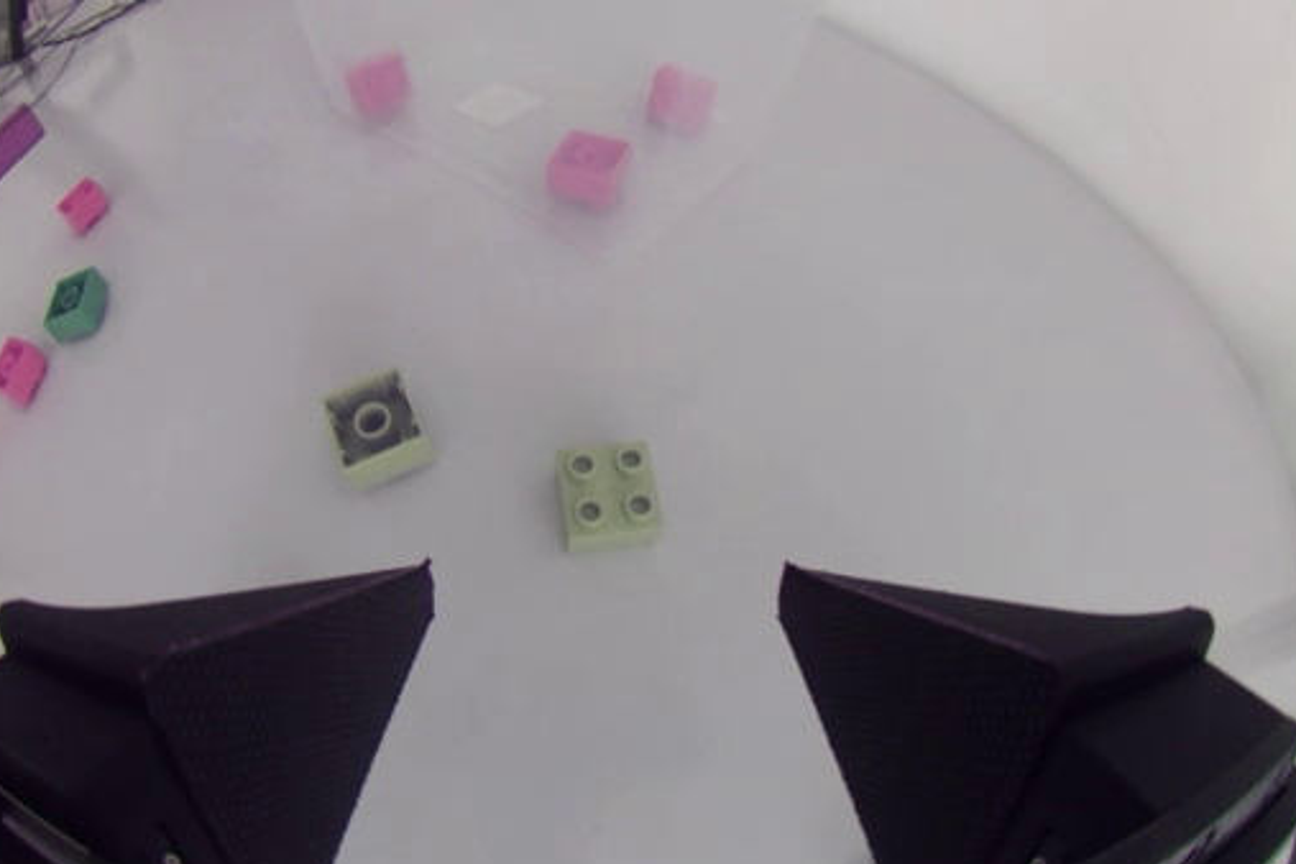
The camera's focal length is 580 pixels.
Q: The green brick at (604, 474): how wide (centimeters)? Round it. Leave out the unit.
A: 3
